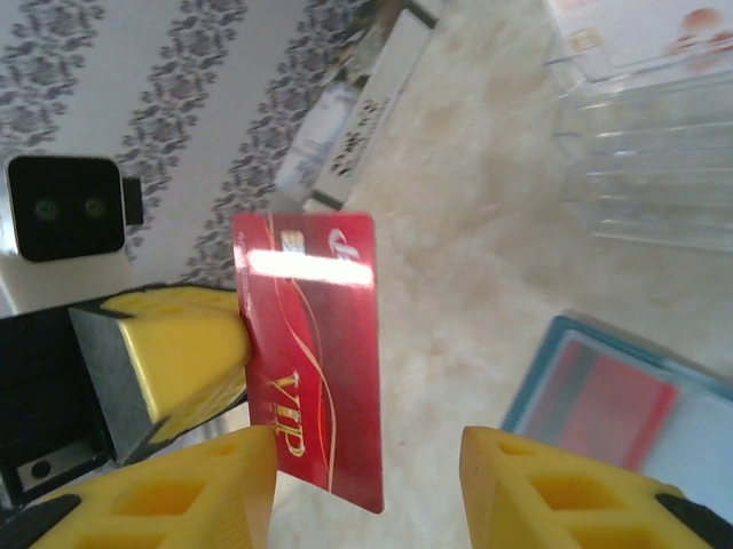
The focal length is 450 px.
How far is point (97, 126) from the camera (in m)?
0.548
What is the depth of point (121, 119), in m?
0.557
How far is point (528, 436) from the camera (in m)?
0.226
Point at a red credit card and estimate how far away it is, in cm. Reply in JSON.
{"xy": [306, 280], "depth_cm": 12.8}
